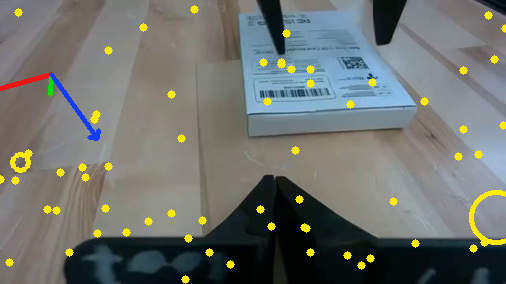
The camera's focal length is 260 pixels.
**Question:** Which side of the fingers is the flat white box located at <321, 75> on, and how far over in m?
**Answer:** 0.027 to the right

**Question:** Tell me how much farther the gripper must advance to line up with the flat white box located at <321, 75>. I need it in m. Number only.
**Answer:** 0.051

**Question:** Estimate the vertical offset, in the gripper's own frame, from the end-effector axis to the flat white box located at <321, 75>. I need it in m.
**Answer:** 0.043 up

